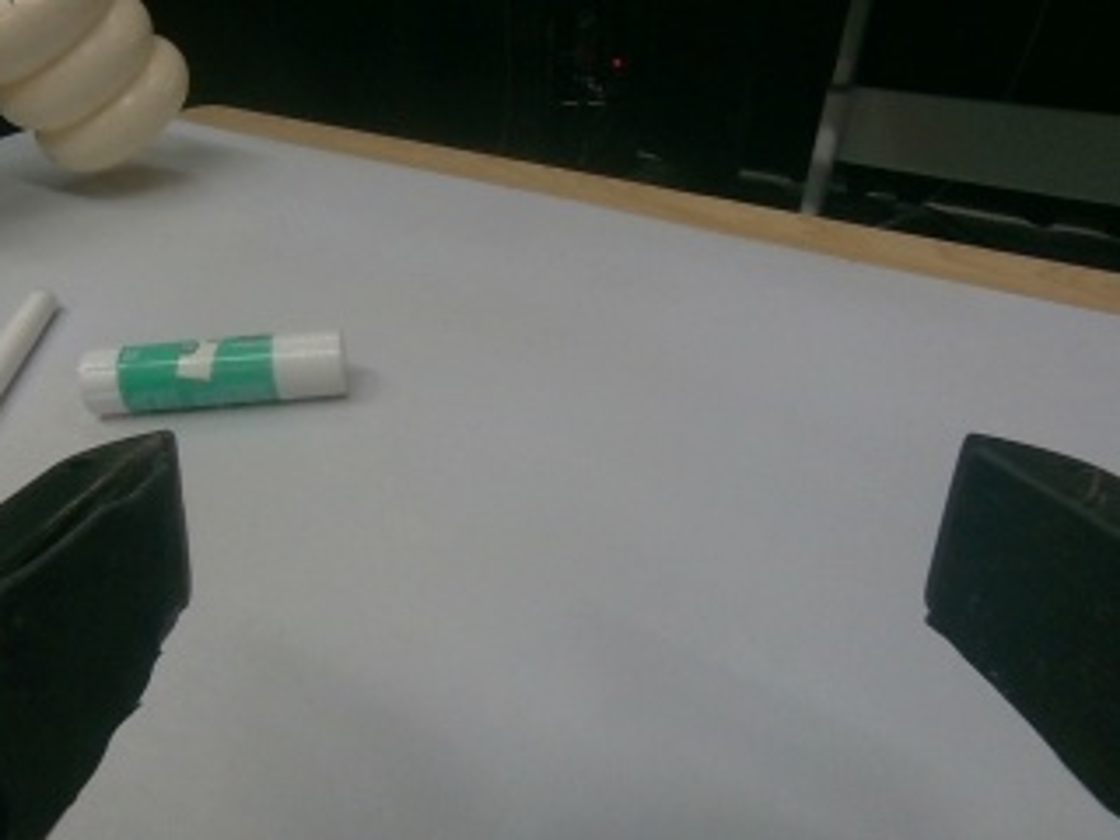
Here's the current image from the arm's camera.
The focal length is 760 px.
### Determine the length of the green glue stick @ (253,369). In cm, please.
9.4 centimetres

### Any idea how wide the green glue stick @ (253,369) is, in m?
0.023 metres

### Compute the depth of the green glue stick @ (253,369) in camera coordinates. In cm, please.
28.0 centimetres

